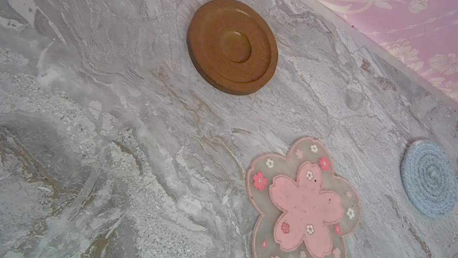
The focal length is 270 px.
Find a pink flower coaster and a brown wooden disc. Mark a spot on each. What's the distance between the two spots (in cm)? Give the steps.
Pink flower coaster: pixel (306, 202), depth ≈ 31.0 cm
Brown wooden disc: pixel (231, 41), depth ≈ 31.5 cm
Offset across the image ≈ 19.4 cm
Depth offset = 31.5 - 31.0 = 0.5 cm
Distance = √(offset across the image² + depth offset²) = √(19.4² + 0.5²) = 19.4 cm
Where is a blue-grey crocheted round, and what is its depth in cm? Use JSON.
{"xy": [427, 168], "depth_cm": 38.8}
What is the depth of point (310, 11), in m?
0.383
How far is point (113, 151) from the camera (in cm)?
24.9
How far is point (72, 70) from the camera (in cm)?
25.2
